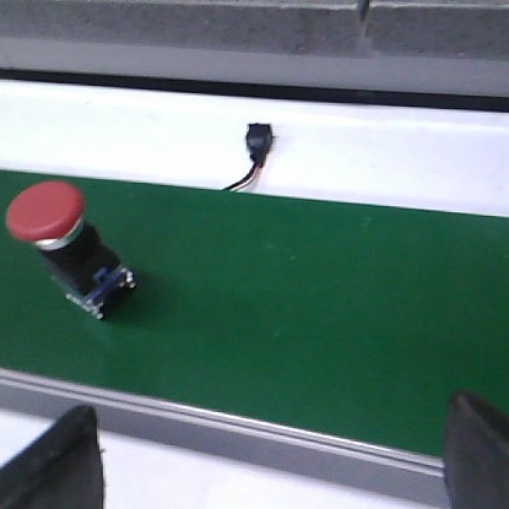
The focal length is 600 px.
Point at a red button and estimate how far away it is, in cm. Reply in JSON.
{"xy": [47, 209], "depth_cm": 28.3}
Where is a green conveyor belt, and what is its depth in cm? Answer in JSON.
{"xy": [328, 318], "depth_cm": 32.0}
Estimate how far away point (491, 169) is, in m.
0.454
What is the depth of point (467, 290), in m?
0.318
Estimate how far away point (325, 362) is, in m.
0.306
